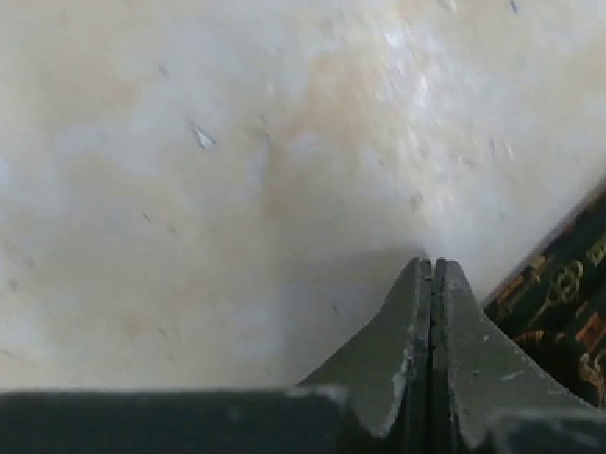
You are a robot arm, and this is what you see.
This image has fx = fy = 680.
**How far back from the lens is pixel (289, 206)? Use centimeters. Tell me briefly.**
Pixel (289, 206) is at a depth of 14.2 centimeters.

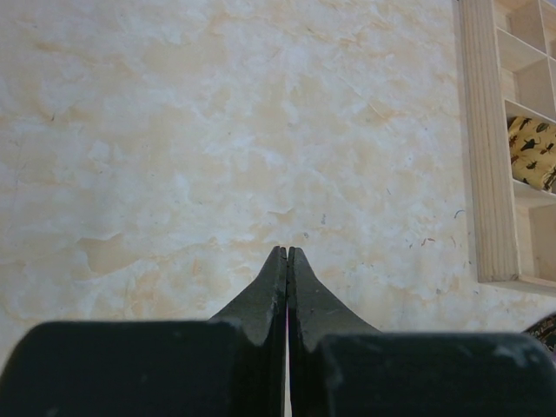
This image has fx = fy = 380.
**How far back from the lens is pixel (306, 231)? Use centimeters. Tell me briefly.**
Pixel (306, 231) is at a depth of 34.8 centimeters.

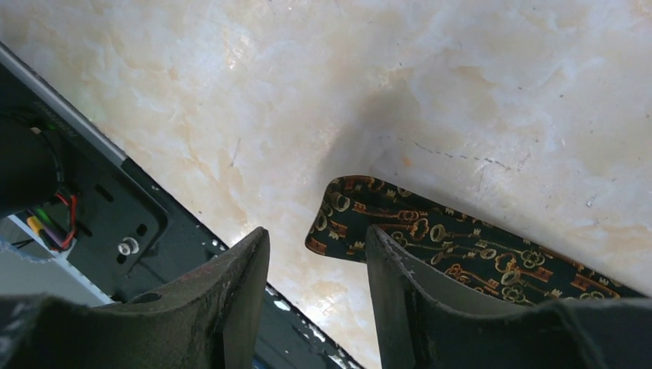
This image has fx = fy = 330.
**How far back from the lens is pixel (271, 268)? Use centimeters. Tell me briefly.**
Pixel (271, 268) is at a depth of 22.6 centimeters.

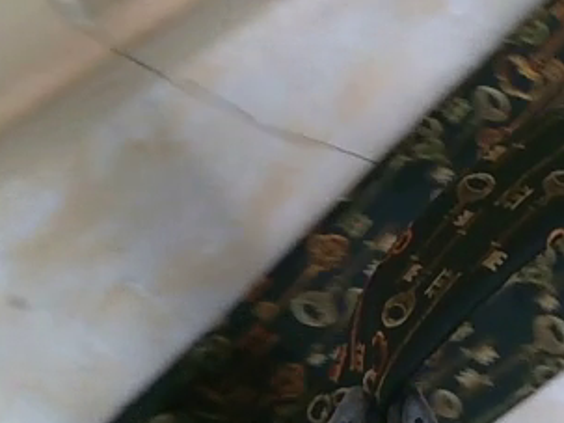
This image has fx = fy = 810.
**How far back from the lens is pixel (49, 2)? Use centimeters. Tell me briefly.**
Pixel (49, 2) is at a depth of 20.8 centimeters.

